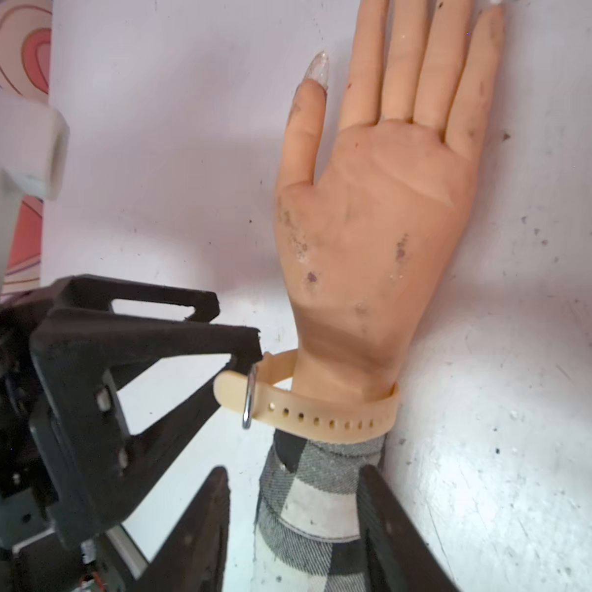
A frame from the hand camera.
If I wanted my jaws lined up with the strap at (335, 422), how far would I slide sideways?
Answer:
Close to 1.3 centimeters to the right.
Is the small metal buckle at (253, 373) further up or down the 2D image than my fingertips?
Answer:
In the 2D image, the small metal buckle at (253, 373) appears further up.
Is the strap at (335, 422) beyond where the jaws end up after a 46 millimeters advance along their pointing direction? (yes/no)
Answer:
no
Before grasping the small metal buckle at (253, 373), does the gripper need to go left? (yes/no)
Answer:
yes
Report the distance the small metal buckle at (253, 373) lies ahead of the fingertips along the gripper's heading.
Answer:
Roughly 3.6 centimeters ahead of the tips.
